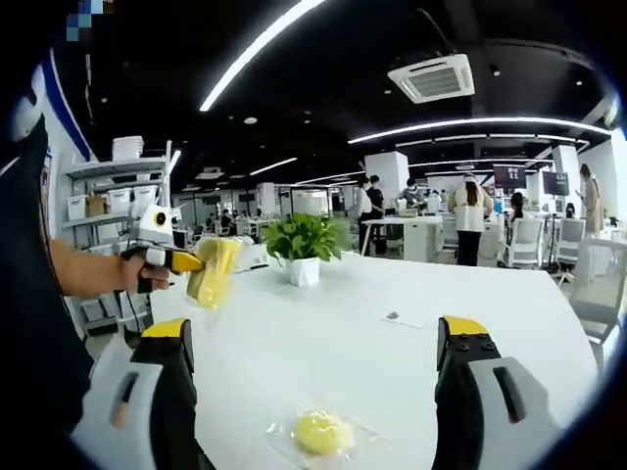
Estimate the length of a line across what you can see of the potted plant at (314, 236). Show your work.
Real span ≈ 26.9 cm
Edges: (285, 260), (334, 221)
Span in the image = sqrt((334 - 285)^2 + (260 - 221)^2) = 63 px
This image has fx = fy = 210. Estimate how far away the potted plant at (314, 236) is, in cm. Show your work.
Depth = focal length * real span / span in the image = 210 * 26.9 / 63 = 89.7 cm
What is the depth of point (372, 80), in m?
2.078
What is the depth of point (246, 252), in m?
1.657
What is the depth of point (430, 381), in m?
0.275
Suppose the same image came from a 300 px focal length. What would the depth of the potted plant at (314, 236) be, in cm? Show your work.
Depth = focal length * real span / span in the image = 300 * 26.9 / 63 = 128.1 cm
